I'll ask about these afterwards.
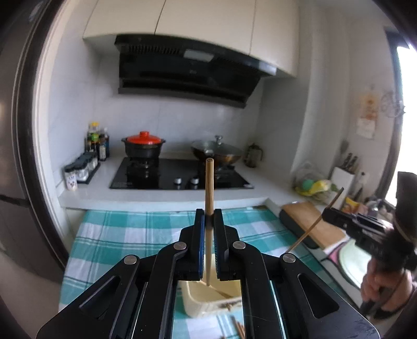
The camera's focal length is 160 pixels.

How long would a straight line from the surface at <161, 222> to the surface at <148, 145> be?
378 mm
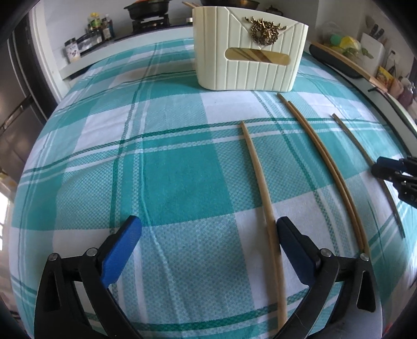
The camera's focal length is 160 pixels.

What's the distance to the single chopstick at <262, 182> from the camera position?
128 mm
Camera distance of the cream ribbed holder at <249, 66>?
178 mm
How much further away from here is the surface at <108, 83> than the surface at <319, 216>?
150 mm
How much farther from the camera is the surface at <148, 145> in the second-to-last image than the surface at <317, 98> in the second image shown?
526 mm
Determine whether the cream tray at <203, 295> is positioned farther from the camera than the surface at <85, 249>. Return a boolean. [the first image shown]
false
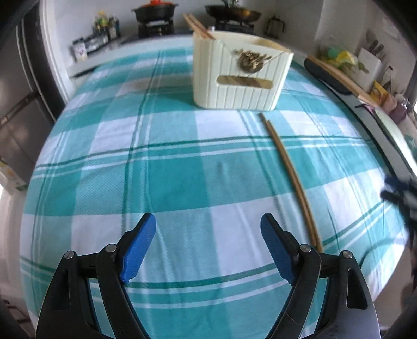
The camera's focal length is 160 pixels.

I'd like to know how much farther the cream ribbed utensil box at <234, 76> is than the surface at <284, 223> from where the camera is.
54 mm
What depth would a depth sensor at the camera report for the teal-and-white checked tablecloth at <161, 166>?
196 mm
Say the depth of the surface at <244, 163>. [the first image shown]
1294 mm
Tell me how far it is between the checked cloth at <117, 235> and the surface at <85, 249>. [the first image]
138 mm
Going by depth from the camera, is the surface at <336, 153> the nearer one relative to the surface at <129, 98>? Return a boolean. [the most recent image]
true
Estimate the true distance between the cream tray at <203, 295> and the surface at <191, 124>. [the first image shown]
1058 mm
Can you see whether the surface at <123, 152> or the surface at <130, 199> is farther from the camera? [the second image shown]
the surface at <123, 152>
